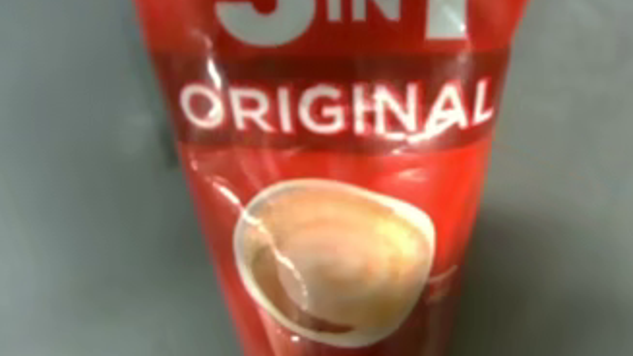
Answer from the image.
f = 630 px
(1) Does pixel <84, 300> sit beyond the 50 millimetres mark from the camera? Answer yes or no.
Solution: yes
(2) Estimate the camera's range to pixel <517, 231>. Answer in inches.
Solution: about 2.9 inches
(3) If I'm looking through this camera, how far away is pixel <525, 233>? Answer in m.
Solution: about 0.073 metres
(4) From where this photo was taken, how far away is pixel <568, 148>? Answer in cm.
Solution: about 6.7 centimetres
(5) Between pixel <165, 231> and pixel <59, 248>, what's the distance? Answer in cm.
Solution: about 1.2 centimetres
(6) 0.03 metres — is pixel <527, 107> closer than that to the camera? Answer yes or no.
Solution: no
